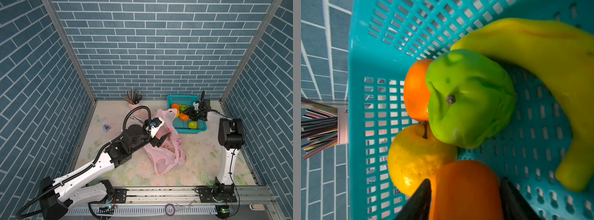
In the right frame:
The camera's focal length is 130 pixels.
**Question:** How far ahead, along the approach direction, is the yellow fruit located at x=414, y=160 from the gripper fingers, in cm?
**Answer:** About 2.1 centimeters

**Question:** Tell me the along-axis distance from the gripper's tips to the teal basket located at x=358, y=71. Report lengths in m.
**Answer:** About 0.105 meters

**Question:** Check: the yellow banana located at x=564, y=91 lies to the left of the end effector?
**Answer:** No

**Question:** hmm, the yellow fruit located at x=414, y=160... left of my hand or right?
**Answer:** Left

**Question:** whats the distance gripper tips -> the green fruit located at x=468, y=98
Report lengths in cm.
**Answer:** About 6.1 centimeters

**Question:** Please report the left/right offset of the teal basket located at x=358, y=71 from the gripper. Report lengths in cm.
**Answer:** Left 13.2 centimeters

